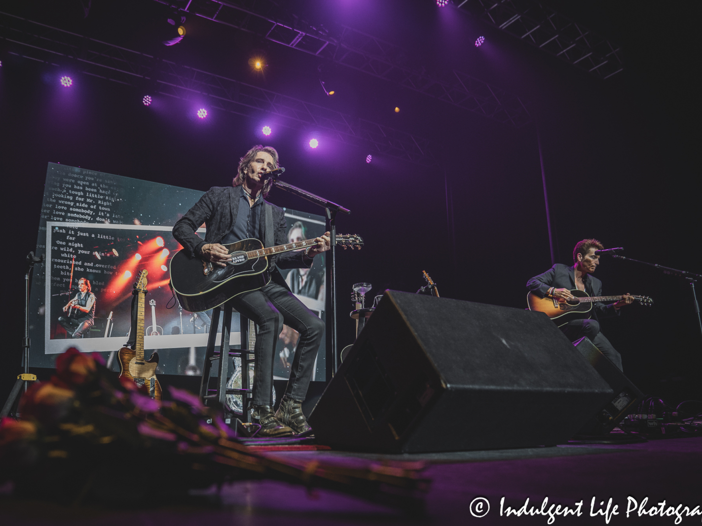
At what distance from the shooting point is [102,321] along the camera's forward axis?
5.92 meters

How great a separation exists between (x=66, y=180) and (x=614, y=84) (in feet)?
25.4

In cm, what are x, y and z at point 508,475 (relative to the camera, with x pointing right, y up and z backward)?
(45, -61, -136)

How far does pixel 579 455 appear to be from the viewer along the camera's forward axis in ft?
6.37

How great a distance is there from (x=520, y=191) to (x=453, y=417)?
6989mm

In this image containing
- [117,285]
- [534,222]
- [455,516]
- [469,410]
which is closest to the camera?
[455,516]

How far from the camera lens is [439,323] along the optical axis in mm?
1922

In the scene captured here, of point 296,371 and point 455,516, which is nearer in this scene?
point 455,516

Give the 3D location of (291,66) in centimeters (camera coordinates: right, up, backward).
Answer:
(-93, 304, -729)

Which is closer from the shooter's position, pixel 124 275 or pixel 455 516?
pixel 455 516

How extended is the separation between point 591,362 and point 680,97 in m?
4.70

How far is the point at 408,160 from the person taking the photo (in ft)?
31.4

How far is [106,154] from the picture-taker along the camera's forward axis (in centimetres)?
674

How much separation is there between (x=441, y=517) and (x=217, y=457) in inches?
15.7

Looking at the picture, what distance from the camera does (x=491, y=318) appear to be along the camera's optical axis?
2.20 metres

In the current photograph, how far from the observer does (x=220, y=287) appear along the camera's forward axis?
9.85 feet

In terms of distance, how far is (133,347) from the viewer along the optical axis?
16.0ft

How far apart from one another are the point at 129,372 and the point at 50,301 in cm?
190

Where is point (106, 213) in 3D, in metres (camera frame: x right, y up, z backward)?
(-3.28, 0.66, -6.27)

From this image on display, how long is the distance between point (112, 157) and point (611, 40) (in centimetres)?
724

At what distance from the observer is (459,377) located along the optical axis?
5.38 ft

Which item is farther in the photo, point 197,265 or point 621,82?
point 621,82

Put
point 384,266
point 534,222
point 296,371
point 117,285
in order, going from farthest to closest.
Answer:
point 384,266
point 534,222
point 117,285
point 296,371
